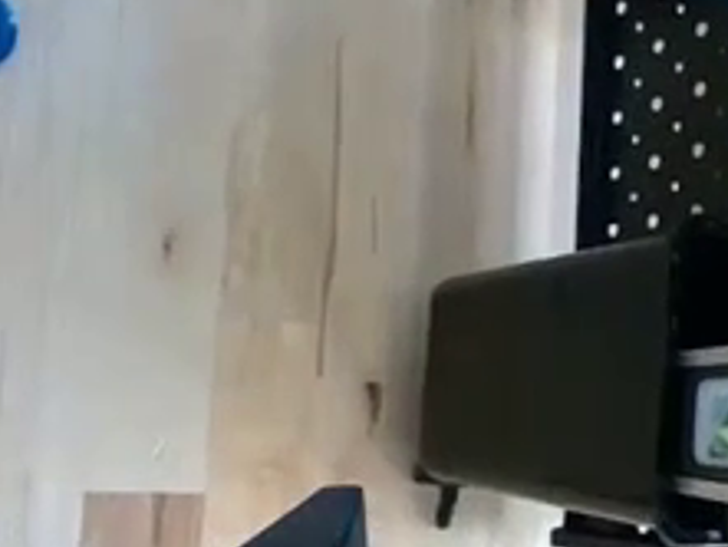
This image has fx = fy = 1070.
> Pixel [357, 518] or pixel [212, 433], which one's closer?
pixel [357, 518]
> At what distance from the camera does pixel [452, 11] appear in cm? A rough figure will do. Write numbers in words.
forty-seven centimetres
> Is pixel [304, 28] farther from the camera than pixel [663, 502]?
yes
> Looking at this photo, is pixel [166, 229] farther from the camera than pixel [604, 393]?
yes
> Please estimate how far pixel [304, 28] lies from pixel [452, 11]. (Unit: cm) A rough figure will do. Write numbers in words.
seven centimetres
